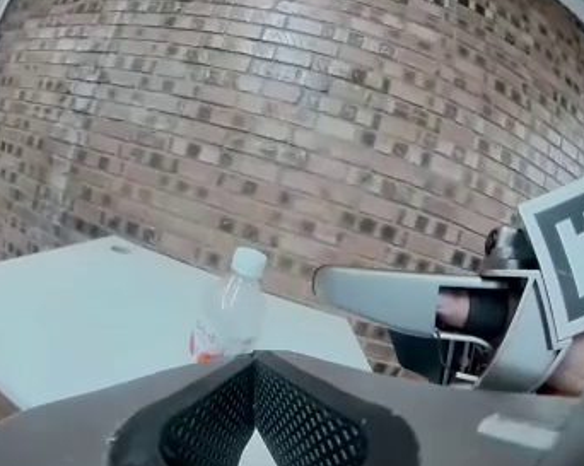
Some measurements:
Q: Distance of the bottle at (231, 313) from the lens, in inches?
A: Maybe 8.8 inches.
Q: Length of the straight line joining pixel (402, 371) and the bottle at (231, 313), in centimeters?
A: The distance is about 83.4 centimeters.
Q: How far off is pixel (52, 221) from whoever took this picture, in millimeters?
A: It's roughly 719 millimeters from the lens.
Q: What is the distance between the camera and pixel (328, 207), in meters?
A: About 0.741 meters.
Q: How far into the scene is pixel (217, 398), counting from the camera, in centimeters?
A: I'd estimate 7.5 centimeters.
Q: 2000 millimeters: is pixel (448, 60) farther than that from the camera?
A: nope
